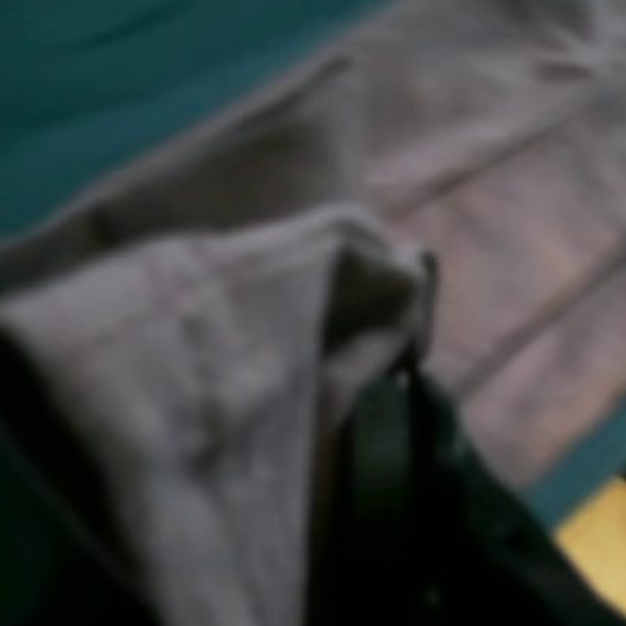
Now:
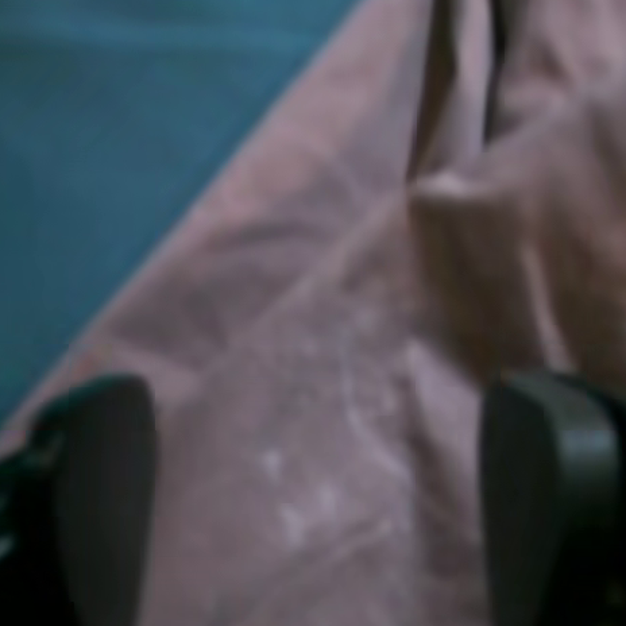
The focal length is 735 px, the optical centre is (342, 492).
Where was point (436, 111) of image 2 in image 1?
out of view
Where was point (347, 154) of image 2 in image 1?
out of view
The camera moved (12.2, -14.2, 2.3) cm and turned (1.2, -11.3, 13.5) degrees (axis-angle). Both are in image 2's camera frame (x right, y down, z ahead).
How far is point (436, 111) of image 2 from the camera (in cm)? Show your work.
Match in image 1: out of view, so can't triangulate
Depth ~ 21.7 cm
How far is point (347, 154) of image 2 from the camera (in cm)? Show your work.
Match in image 1: out of view, so can't triangulate
Depth ~ 21.0 cm
